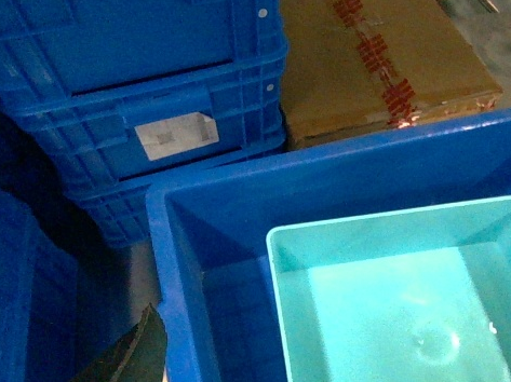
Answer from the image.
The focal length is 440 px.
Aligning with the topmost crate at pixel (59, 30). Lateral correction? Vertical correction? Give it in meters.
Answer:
0.239 metres to the left, 0.022 metres up
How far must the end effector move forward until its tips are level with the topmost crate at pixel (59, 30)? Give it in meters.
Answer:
About 0.364 metres
